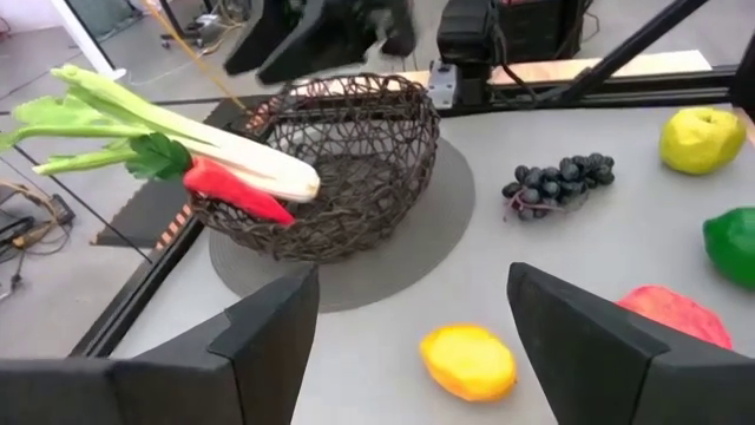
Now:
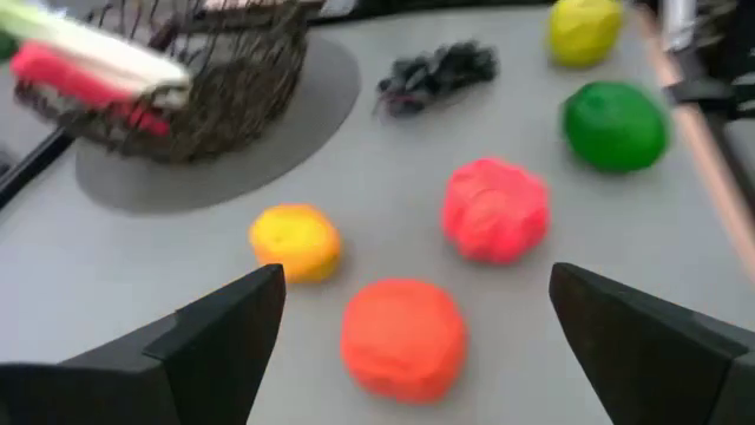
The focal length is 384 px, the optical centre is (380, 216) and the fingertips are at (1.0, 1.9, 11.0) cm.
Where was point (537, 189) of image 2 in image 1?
[713, 319]
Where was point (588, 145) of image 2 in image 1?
[738, 268]
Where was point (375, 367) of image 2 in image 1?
out of view
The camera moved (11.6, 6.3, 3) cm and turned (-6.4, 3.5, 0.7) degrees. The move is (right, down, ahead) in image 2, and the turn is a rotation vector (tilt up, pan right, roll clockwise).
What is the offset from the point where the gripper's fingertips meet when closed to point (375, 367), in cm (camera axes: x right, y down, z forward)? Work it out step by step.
Same point in image 1: out of view, so can't triangulate
Depth ≈ 20.5 cm
Right of the camera = (x - centre x) × depth / focal length = (375 - 380) × 20.5 / 384 = -0.3 cm
Down from the camera = (y - centre y) × depth / focal length = (367 - 216) × 20.5 / 384 = 8.1 cm
From the fingertips = (right, down, depth) - fingertips = (-0.3, 8.1, 20.5) - (1.0, 1.9, 11.0) = (-1.3, 6.2, 9.5) cm
Would the fingertips close on that exact spot? no
